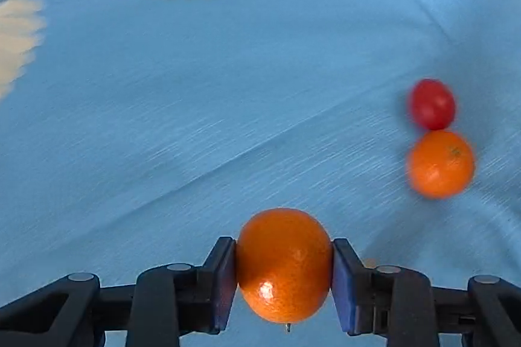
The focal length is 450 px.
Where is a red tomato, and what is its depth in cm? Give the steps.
Location: (432, 104)
Endpoints: (432, 79), (432, 130)
Apparent size = 130 - 79 = 51 px
True size: about 2.9 cm
Distance from the camera = focal length * true size / apparent size = 450 * 2.9 / 51 = 25.6 cm
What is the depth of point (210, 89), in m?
0.276
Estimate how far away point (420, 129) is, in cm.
26.0
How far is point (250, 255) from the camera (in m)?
0.133
